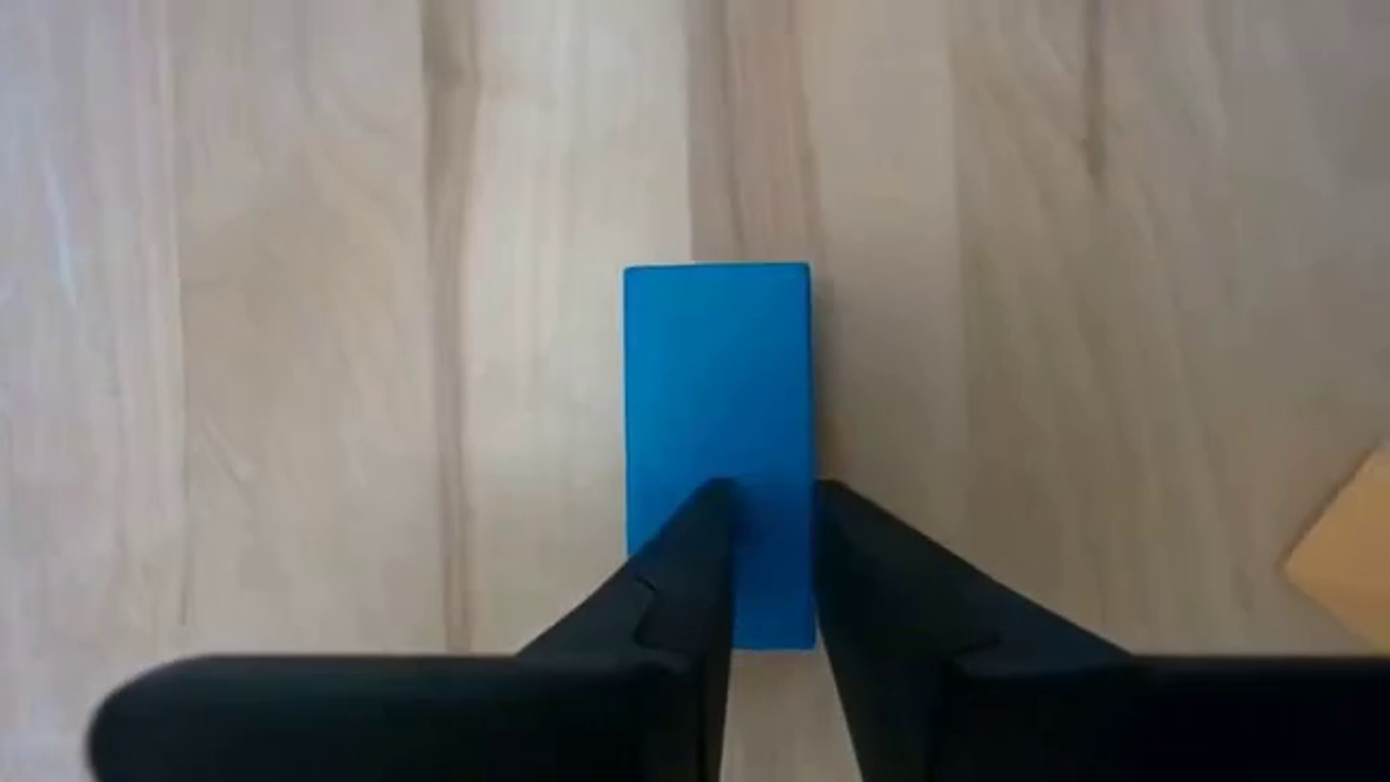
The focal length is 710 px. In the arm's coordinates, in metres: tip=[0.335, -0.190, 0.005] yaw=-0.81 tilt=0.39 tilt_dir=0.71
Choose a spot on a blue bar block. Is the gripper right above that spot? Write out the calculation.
Blue bar block: pixel (717, 435)
Going straight down, the gripper lands at: (765, 520)
Offset right in the image ≈ -0.007 m
Offset up in the image ≈ 0.014 m
Image right, in the arm's axes = (cos(yaw), sin(yaw)) = (cos(-0.81), sin(-0.81)) = (0.689, -0.724)
Image up, in the arm's axes = (-sin(yaw), cos(yaw)) = (0.724, 0.689)
Move = offset right · image right + offset up · image up = -0.007 · (0.689, -0.724) + 0.014 · (0.724, 0.689) = (0.005, 0.015) m
Target = tip + move = (0.335, -0.190) + (0.005, 0.015) = (0.340, -0.175) m
Length of the move = √(0.005² + 0.015²) = 0.016 m
Lined up (within 0.02 m)? 0.016 < 0.02, so yes
